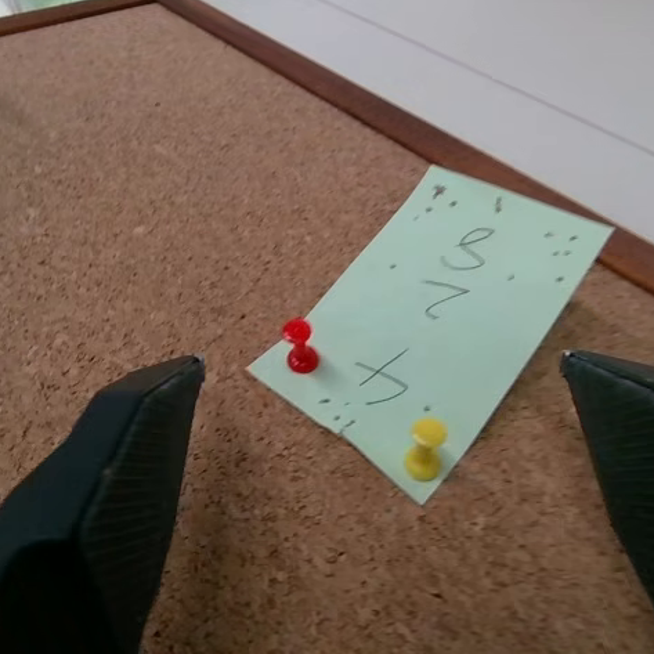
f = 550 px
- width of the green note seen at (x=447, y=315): 5.1 centimetres
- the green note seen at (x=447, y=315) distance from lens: 13.4 centimetres
